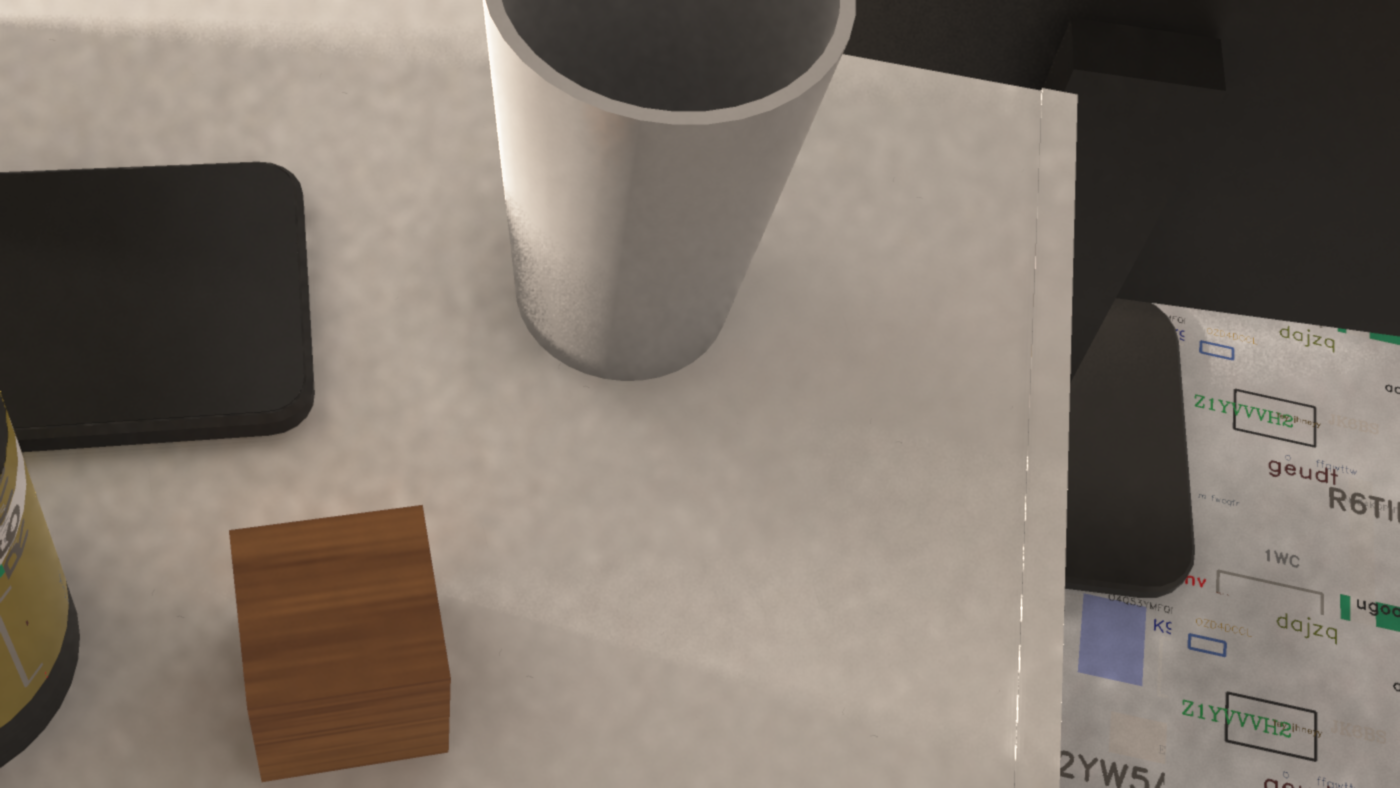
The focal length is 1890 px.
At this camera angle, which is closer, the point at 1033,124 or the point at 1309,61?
the point at 1033,124

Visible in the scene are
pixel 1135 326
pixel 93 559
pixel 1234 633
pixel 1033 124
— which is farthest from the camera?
pixel 1135 326

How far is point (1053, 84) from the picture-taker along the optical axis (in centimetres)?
68.9

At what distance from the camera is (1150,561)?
0.873 meters

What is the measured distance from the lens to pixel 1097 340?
93.8 centimetres

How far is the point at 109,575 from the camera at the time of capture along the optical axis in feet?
1.258

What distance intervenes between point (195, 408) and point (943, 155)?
0.193 metres

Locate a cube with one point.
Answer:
[341,642]

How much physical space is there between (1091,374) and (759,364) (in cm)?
52.7

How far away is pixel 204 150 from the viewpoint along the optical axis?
44.4cm

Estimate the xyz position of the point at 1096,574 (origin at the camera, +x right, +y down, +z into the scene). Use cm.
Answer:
(18.2, 8.3, 86.6)

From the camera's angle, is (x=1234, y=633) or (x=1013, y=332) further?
(x=1234, y=633)

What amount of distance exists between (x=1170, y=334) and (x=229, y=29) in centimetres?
59.9

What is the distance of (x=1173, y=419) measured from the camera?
918 millimetres

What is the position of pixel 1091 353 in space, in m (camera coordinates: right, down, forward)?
(0.194, -0.020, 0.933)

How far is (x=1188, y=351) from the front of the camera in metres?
0.954

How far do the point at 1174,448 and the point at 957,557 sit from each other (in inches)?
20.78

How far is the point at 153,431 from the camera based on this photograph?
39.5cm
